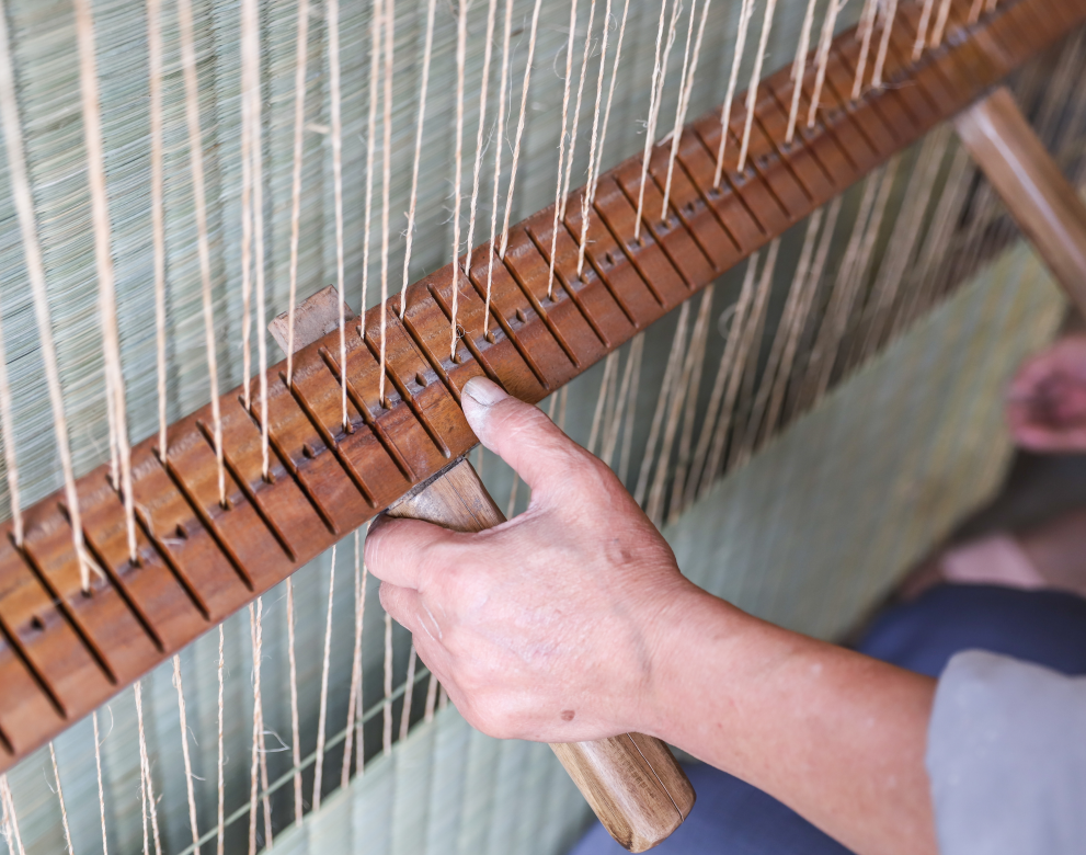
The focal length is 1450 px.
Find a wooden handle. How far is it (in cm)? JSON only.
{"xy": [602, 763], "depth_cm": 61.7}
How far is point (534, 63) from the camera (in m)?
0.73
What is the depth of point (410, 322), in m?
0.60
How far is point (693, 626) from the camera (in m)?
0.58
